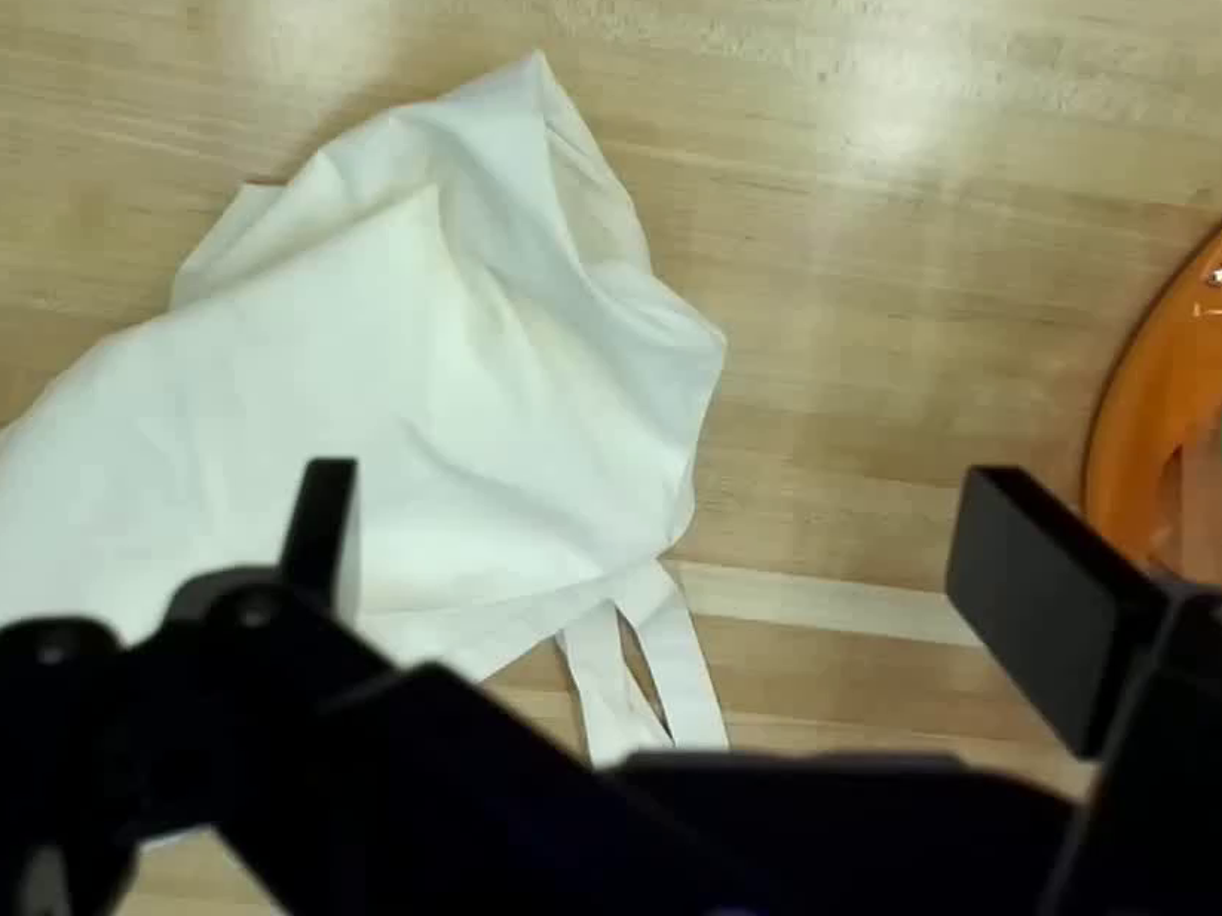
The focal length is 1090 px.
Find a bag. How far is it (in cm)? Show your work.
Pixel: (423, 324)
Opposite edges: (29, 410), (705, 407)
Size in pixels = √((705 - 29)² + (410 - 407)²) = 676 px
Actual size ≈ 22.3 cm
Distance from the camera = focal length · actual size / size in pixels = 1090 · 22.3 / 676 = 36.0 cm
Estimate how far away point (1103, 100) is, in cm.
39.7
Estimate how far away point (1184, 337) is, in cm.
41.8
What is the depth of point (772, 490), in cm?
46.0
